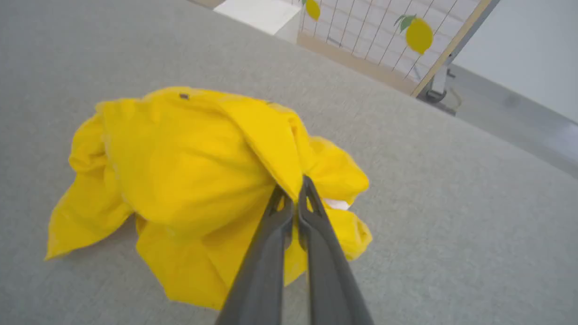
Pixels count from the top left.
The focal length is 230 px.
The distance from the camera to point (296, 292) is 16.6 cm.
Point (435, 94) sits 73.6 cm from the camera.
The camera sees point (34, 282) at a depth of 15.5 cm.
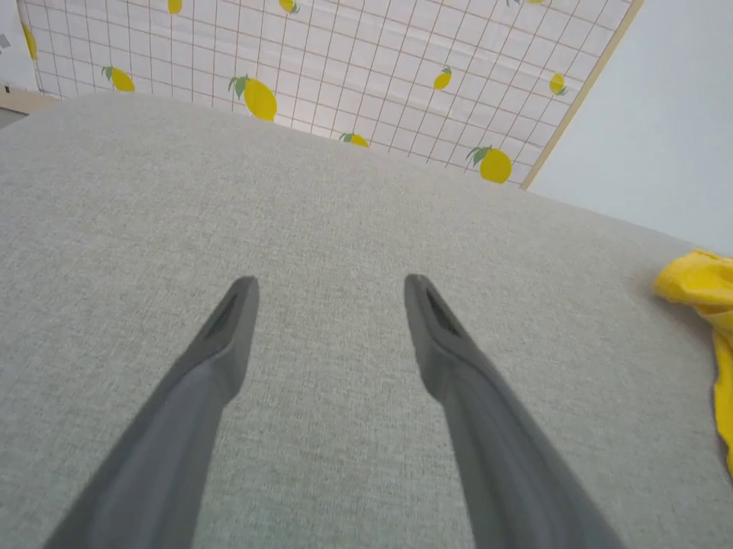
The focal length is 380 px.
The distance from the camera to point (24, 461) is 11.9 cm.
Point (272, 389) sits 16.7 cm from the camera.
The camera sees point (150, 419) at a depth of 6.3 cm.
